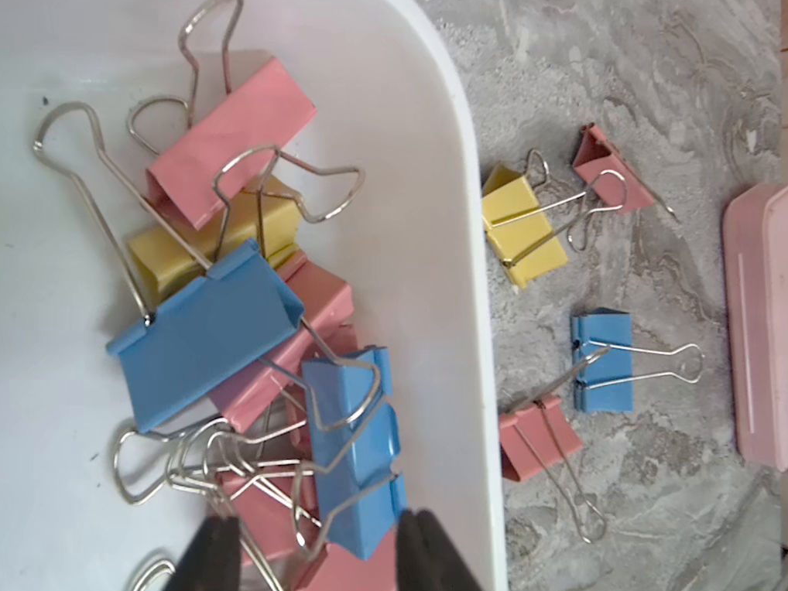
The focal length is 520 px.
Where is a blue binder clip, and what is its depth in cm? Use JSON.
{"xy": [194, 339], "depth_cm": 13.8}
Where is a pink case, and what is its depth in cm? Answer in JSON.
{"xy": [767, 252], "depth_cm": 36.8}
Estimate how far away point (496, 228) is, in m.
0.228
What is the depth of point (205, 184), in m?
0.134
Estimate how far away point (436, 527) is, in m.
0.085
